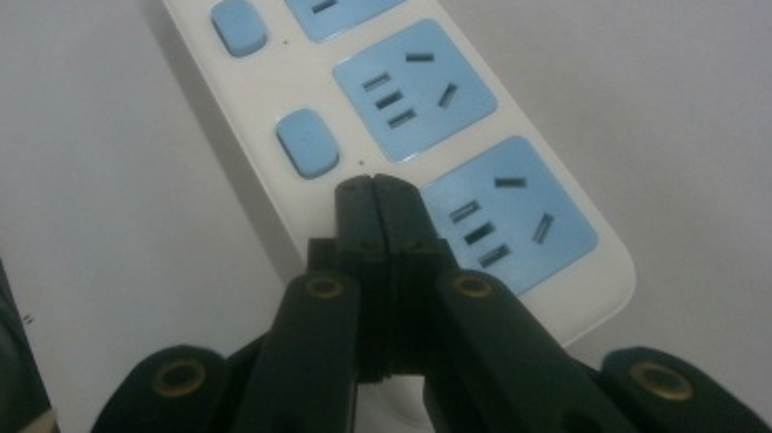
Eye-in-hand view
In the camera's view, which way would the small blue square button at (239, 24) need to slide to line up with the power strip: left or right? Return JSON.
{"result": "right"}
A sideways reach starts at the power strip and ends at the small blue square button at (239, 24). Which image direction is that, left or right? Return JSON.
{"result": "left"}
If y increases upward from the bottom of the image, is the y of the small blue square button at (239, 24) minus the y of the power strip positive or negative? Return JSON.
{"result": "positive"}
